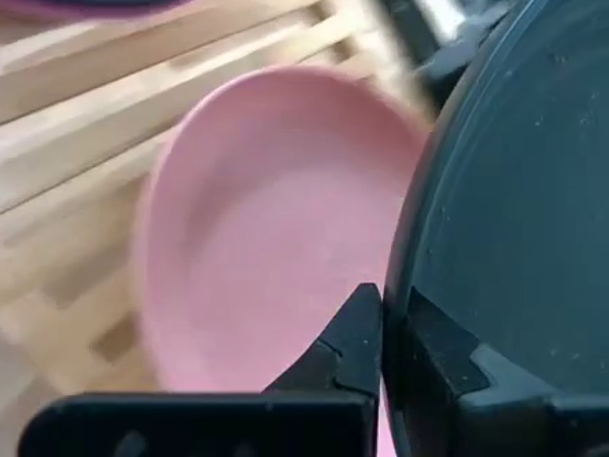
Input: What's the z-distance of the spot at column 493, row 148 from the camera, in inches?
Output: 4.2 in
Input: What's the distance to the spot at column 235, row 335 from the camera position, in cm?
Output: 21.4 cm
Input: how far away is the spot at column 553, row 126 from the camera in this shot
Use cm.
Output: 11.2 cm
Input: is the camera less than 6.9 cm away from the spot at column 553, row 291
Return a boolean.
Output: false
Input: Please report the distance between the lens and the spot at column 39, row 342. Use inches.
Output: 6.5 in
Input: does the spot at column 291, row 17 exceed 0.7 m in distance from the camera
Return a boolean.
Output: false
